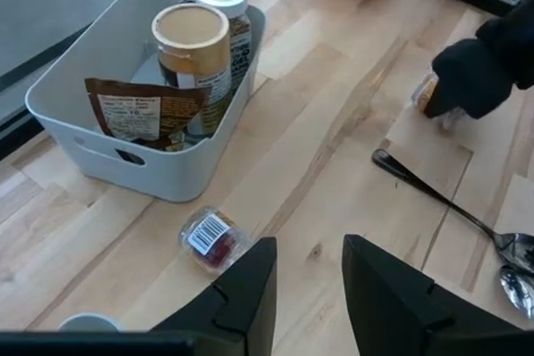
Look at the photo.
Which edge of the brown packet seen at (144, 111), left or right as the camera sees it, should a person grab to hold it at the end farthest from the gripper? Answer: left
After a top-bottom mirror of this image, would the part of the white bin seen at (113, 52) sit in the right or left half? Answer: left
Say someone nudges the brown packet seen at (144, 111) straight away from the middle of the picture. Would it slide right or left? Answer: left
